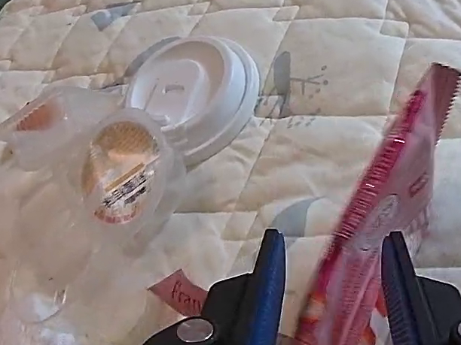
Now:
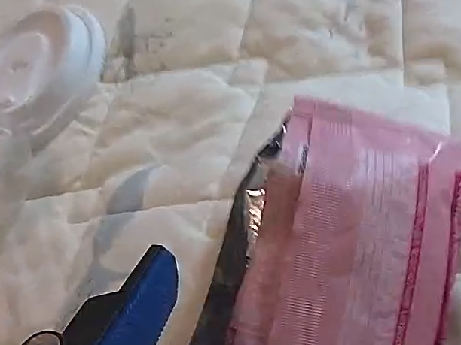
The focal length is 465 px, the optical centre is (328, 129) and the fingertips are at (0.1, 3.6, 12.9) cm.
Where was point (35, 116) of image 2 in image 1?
[189, 137]
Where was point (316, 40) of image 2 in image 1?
[460, 105]
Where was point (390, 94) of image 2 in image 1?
out of view
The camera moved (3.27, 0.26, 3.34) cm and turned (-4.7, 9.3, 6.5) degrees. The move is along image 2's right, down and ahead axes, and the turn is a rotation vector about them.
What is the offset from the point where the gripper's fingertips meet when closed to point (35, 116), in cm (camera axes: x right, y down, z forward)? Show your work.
Same point in image 1: (189, 137)
Lens distortion: too large to triangulate
Depth ≈ 20.2 cm
Right of the camera ≈ -14.9 cm
Down from the camera ≈ -0.7 cm
From the fingertips = (right, down, depth) - fingertips = (-14.9, -0.7, 20.2) - (0.1, 3.6, 12.9) = (-15.0, -4.3, 7.3) cm
Would closing now pinch that exact spot? no
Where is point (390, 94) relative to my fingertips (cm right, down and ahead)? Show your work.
Same point in image 1: out of view, so can't triangulate
Depth ≈ 18.0 cm
Right of the camera = (x - centre x) * depth / focal length = (390 - 328) * 18.0 / 465 = 2.4 cm
Down from the camera = (y - centre y) * depth / focal length = (94 - 129) * 18.0 / 465 = -1.4 cm
From the fingertips = (right, down, depth) - fingertips = (2.4, -1.4, 18.0) - (0.1, 3.6, 12.9) = (2.3, -5.0, 5.1) cm
Would closing now pinch that exact spot? no
